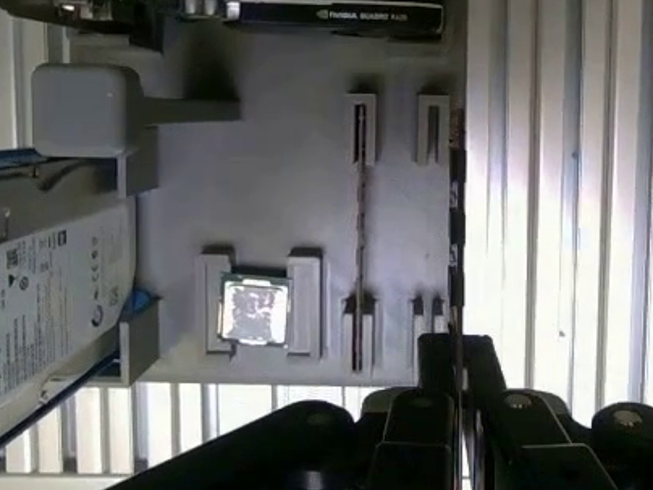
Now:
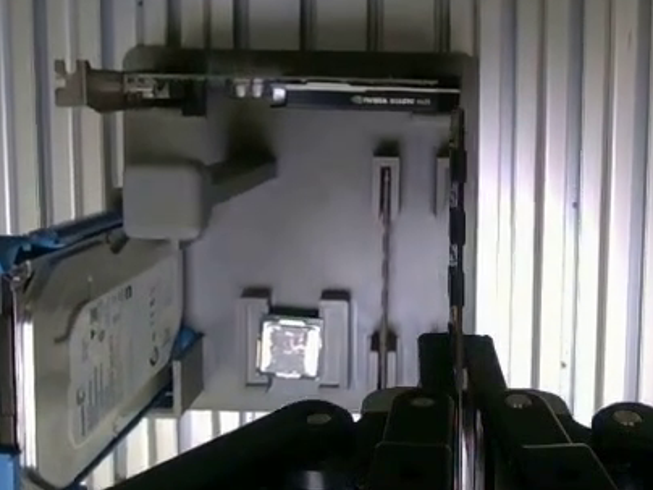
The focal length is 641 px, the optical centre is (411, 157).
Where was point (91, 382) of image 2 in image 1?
[9, 336]
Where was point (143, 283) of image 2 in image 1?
[81, 231]
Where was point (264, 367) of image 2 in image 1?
[226, 333]
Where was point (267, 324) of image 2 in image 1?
[229, 284]
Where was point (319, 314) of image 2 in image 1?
[287, 273]
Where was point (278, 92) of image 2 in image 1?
[232, 7]
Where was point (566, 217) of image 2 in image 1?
[564, 168]
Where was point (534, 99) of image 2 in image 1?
[528, 35]
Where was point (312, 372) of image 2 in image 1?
[280, 339]
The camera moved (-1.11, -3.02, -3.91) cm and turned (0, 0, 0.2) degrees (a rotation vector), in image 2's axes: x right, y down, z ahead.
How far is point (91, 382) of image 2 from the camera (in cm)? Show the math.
Same point in image 1: (9, 336)
Lens distortion: small
Without the rotation = (9, 336) rotated by (0, 0, -0.2) degrees = (10, 337)
Parallax in x = 10 − 91 = -81 px
Pixels from centre = 10 − 411 = -401 px
Depth = (focal length × move right − pixels from centre × move ahead) / parallax = (641 × (-1.11) − (-401) × (-3.91)) / (-81) = (-711.51 − 1567.91) / (-81) = -2279.42 / (-81) = 28.1 cm
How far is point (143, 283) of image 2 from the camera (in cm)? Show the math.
Same point in image 1: (81, 231)
Lens distortion: small
Without the rotation = (81, 231) rotated by (0, 0, -0.2) degrees = (81, 232)
Parallax in x = 81 − 143 = -62 px
Pixels from centre = 81 − 411 = -330 px
Depth = (focal length × move right − pixels from centre × move ahead) / parallax = (641 × (-1.11) − (-330) × (-3.91)) / (-62) = (-711.51 − 1290.3) / (-62) = -2001.81 / (-62) = 32.3 cm
